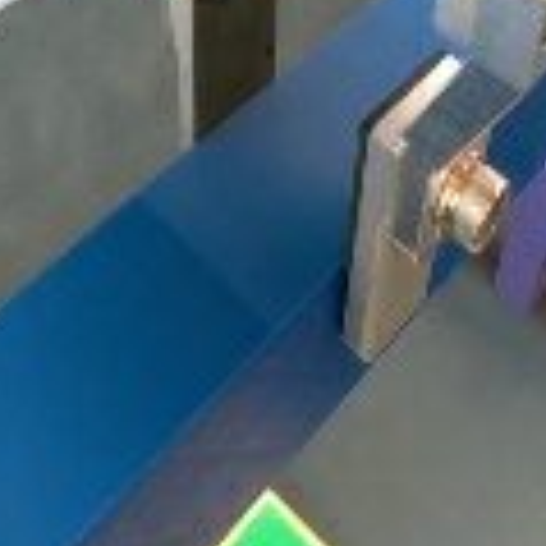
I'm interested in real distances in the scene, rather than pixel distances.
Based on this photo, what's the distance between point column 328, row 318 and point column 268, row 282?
1.5 cm

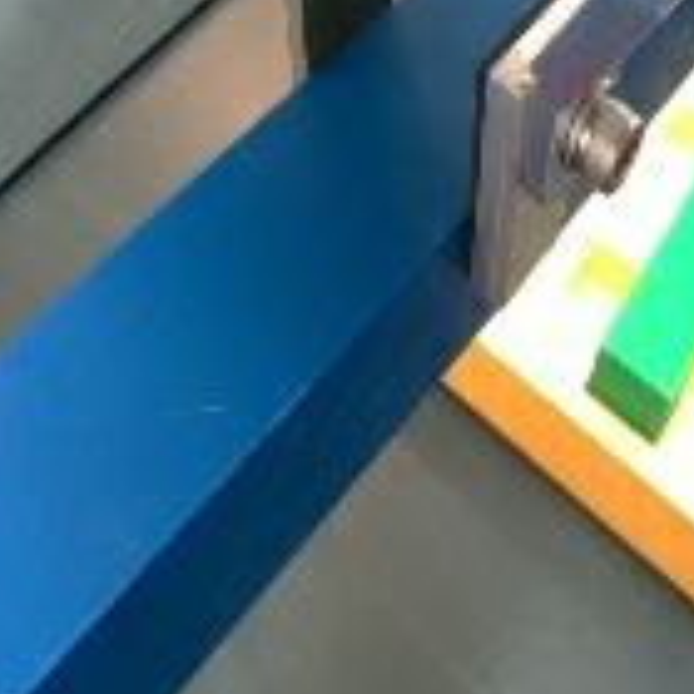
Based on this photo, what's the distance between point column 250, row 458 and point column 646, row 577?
33.4 cm

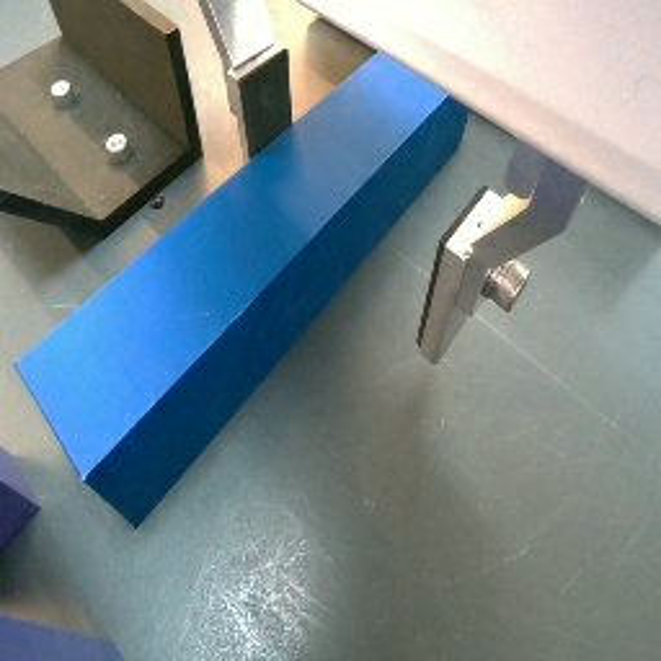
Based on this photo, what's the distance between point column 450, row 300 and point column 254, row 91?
9.3 cm

